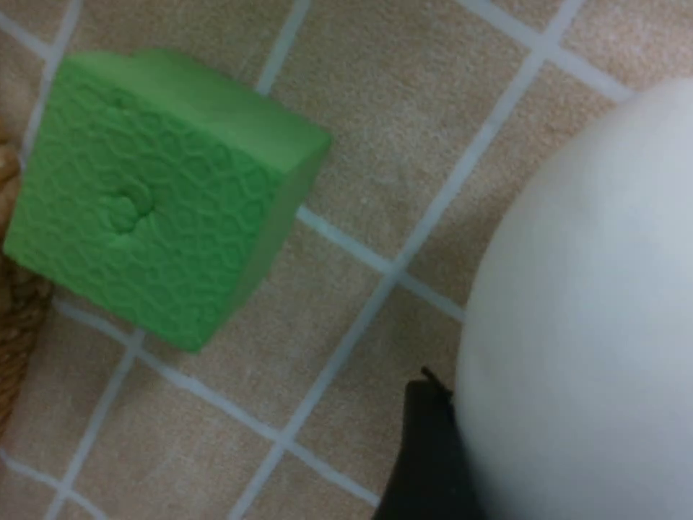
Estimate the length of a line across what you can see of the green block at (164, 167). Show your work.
Physical span ≈ 4.8 cm
Endpoints: (95, 303), (214, 71)
Span in pixels = √((214 - 95)² + (303 - 71)²) = 261 px
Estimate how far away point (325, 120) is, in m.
0.127
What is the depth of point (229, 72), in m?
0.128
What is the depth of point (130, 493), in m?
0.170
